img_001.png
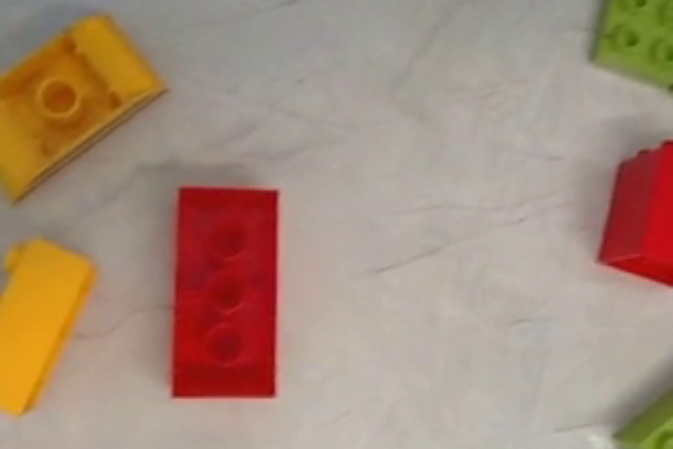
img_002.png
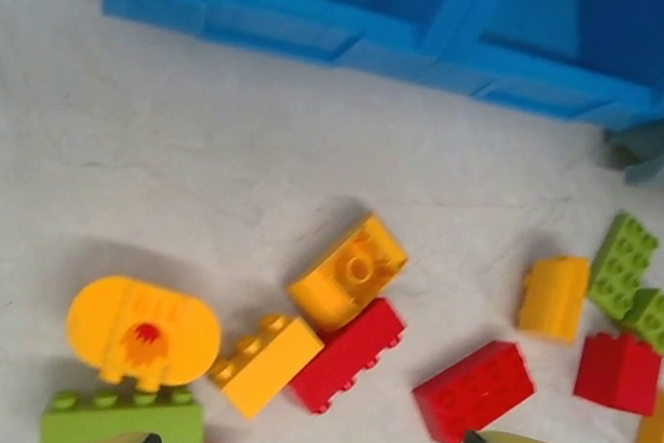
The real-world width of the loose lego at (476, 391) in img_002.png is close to 1.4 in.
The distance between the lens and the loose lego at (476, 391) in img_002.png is 11.7 in.
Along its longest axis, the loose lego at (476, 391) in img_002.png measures 2.6 in.
